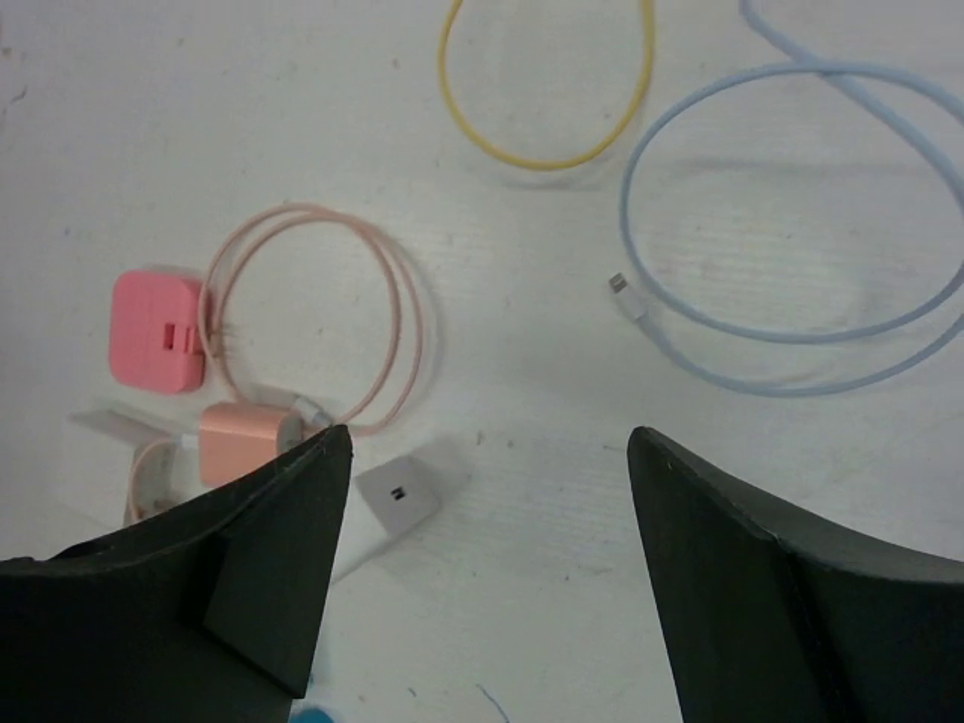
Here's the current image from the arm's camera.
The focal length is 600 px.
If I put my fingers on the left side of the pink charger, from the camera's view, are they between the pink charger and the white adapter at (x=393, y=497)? no
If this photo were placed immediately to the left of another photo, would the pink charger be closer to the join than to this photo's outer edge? no
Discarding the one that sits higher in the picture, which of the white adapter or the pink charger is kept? the white adapter
